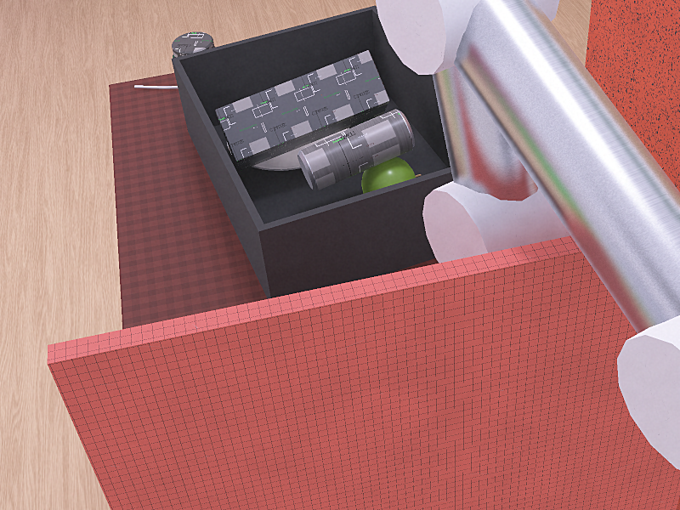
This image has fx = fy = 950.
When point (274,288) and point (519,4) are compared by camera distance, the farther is point (274,288).
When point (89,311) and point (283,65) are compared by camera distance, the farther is point (89,311).
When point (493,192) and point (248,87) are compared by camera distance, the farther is point (248,87).
